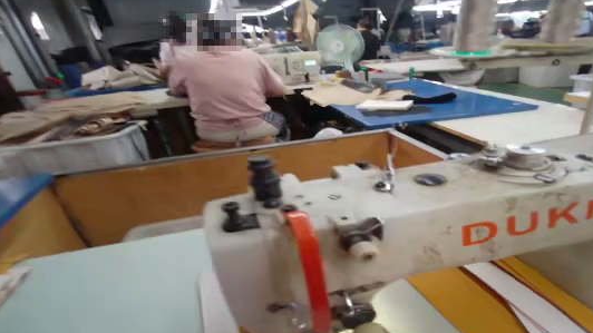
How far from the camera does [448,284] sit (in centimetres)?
37.0

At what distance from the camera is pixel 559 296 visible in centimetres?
31.4

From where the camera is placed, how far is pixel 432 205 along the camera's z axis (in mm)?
211

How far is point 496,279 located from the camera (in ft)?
1.16

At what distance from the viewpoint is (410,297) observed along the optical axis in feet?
1.22

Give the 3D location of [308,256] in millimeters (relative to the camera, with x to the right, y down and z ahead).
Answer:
(6, 55, 165)

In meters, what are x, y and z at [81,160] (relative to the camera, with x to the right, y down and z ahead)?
(-0.737, -0.028, 1.369)

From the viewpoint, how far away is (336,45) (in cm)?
229.1

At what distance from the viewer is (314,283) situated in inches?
6.64

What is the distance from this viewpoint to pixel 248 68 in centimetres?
154.3

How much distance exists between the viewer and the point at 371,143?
1076 millimetres

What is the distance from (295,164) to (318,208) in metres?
0.83

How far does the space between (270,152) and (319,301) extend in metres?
0.88

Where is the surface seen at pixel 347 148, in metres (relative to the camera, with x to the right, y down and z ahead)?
(0.157, -0.073, 1.062)
